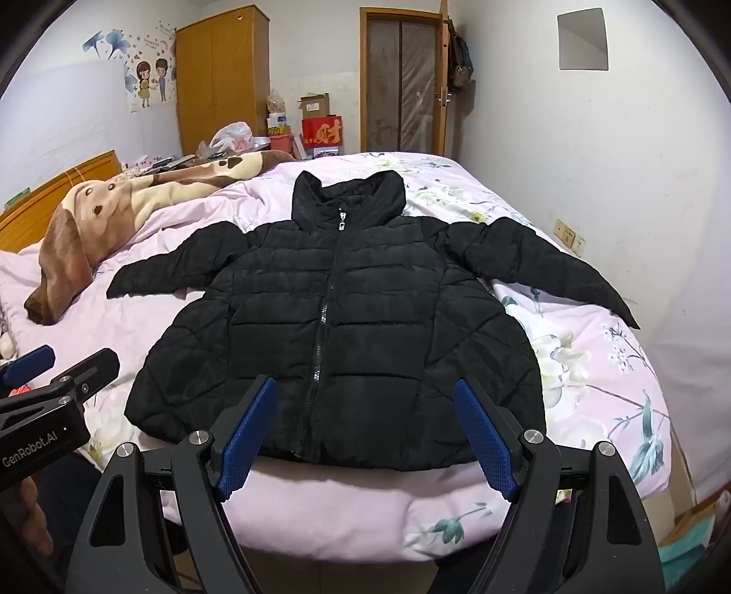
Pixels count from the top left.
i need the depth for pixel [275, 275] 43.5 cm
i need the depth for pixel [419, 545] 17.7 cm
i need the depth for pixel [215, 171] 98.2 cm
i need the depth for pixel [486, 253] 41.9 cm
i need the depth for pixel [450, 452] 20.5 cm
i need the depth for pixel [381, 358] 29.5 cm
